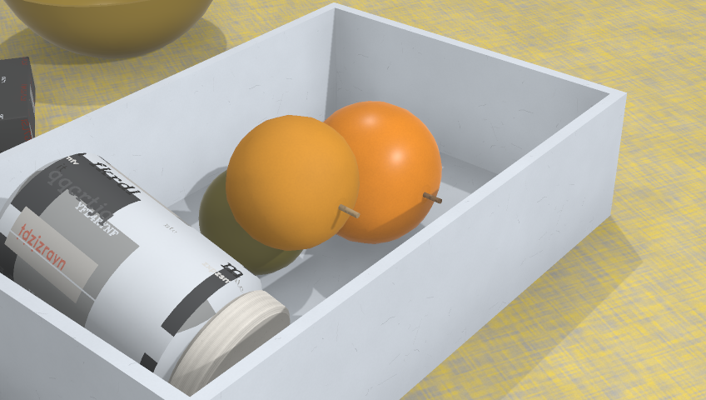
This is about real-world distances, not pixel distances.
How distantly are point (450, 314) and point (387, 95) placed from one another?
21.0 cm

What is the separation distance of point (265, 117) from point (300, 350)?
0.868 ft

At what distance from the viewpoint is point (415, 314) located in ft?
1.441

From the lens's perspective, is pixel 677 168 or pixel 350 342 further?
pixel 677 168

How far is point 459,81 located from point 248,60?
121mm

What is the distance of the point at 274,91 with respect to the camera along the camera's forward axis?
62.0 cm

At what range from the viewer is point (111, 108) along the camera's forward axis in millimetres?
529

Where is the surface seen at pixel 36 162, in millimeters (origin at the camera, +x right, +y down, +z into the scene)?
(-153, -18, 502)

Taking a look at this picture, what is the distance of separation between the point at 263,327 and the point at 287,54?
24.6cm

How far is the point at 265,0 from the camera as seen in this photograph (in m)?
0.849

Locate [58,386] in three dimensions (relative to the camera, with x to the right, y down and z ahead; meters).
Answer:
(-0.114, 0.072, 0.405)

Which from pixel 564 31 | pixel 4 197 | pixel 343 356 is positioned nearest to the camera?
pixel 343 356

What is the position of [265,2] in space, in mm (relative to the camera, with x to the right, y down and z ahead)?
(-71, -161, 846)

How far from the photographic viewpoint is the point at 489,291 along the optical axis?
488mm

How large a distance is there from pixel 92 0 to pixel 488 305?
47.3 cm

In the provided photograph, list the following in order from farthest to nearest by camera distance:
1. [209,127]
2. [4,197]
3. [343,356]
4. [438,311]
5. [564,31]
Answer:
[564,31], [209,127], [4,197], [438,311], [343,356]

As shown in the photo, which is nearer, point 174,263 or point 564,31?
point 174,263

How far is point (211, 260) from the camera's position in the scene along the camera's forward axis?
0.420 m

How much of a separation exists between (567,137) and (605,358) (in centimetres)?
10.5

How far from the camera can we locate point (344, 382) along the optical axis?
0.413 meters

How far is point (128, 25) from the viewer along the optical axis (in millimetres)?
706

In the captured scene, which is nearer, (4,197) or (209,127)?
(4,197)

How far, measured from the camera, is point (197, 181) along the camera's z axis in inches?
23.43
